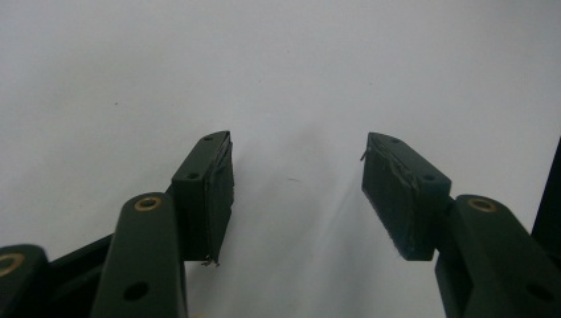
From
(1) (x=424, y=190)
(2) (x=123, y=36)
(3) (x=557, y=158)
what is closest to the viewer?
(1) (x=424, y=190)

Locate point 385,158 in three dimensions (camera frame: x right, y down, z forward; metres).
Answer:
(0.033, 0.000, 0.090)

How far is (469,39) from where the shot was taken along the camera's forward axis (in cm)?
17.1

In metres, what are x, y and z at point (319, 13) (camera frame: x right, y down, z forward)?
(0.021, -0.079, 0.156)

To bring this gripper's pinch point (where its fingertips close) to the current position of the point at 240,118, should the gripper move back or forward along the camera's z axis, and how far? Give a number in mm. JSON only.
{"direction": "forward", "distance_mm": 22}

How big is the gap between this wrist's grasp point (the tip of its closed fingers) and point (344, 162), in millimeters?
35

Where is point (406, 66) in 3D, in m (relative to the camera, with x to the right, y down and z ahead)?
(0.069, -0.050, 0.156)

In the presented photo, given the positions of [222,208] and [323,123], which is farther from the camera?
[323,123]

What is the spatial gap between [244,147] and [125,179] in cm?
4.9

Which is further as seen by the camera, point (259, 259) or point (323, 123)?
point (323, 123)

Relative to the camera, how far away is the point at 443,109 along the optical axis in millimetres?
152

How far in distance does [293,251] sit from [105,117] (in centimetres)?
9.6

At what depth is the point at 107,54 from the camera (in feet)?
0.421

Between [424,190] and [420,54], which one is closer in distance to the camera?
[424,190]

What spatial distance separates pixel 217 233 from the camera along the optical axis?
0.271 ft

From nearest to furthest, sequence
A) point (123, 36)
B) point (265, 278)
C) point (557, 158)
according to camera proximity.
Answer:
point (265, 278) → point (123, 36) → point (557, 158)

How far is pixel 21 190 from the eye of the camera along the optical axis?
10.6 centimetres

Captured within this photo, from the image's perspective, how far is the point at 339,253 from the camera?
0.390 feet

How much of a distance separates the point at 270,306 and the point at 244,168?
0.180 ft

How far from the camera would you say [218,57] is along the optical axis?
0.452 ft

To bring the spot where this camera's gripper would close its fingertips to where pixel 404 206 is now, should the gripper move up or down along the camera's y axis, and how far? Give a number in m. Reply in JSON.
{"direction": "down", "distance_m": 0.017}

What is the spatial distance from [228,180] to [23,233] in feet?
0.253

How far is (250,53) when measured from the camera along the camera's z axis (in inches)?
5.56

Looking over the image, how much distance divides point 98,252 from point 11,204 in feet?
0.216

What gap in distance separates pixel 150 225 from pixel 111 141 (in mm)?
71

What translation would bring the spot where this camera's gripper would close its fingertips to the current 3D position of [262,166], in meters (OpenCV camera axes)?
(-0.013, 0.008, 0.017)

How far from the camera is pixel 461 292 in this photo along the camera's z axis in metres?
0.064
